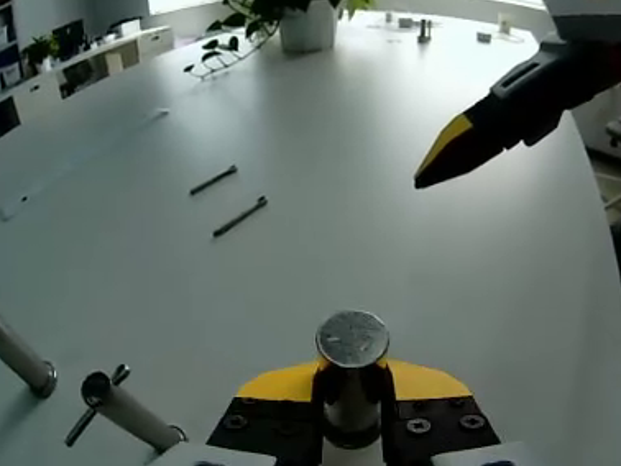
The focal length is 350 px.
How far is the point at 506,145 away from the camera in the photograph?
167mm

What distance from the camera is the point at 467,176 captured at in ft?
0.92

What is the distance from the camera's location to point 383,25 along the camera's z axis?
108.9 cm

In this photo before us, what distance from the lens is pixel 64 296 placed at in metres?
0.21

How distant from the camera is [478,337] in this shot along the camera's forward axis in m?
0.16

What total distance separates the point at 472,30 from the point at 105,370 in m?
1.47

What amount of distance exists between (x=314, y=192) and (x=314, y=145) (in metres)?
0.09

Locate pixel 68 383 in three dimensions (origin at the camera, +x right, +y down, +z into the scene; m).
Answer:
(-0.146, 0.090, 0.157)

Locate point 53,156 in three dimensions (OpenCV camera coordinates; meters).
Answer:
(-0.403, -0.109, 0.423)

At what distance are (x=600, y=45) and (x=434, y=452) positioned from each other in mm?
193

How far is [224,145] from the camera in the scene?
36.6cm

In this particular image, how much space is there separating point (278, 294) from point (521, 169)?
0.830ft

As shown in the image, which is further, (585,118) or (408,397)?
(585,118)

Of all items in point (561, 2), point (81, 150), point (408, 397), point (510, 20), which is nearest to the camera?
point (408, 397)

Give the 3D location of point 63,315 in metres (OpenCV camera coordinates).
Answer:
(-0.176, 0.060, 0.196)

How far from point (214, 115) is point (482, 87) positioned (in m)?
0.42

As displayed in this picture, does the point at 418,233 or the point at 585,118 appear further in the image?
the point at 585,118

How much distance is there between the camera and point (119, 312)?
0.648 ft

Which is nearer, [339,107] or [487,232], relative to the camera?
[487,232]

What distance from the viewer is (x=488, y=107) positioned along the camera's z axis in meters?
0.17

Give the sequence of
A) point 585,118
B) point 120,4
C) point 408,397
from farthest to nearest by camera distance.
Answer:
point 120,4 > point 585,118 > point 408,397

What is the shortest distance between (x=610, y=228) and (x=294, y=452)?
0.984 feet

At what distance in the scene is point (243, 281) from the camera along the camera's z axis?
0.697 feet
